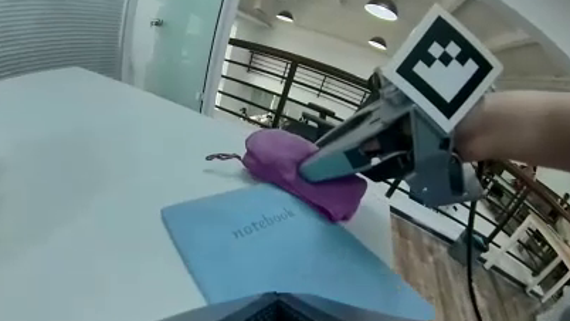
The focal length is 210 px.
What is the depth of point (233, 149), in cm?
31.6
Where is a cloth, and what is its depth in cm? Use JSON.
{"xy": [274, 154], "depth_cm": 22.9}
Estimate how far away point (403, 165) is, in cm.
19.6
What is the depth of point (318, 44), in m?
4.272
